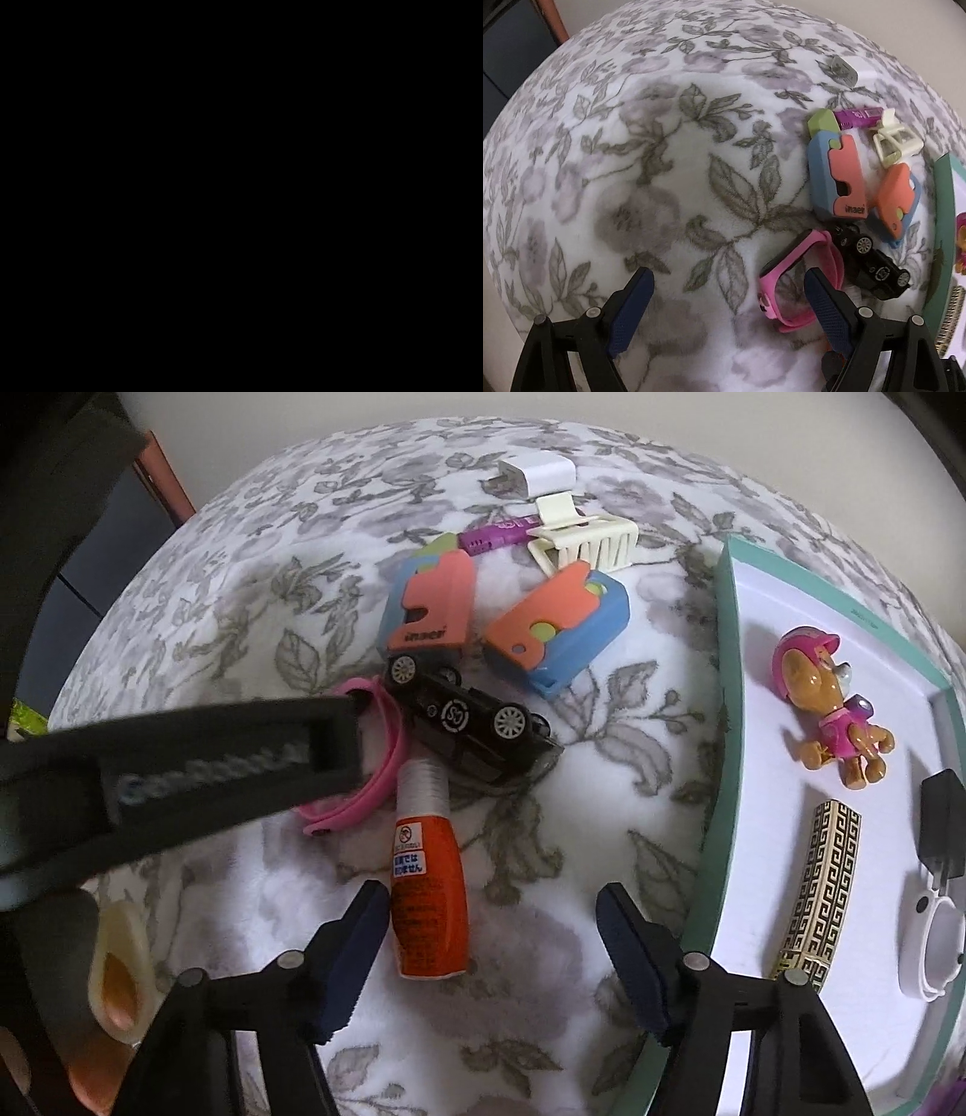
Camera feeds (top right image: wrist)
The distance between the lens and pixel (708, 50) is 21.0 cm.
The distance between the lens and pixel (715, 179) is 15.0 cm.
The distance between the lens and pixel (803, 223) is 13.7 cm.
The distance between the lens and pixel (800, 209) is 14.0 cm.
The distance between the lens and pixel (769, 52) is 20.7 cm.
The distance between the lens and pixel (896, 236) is 11.1 cm.
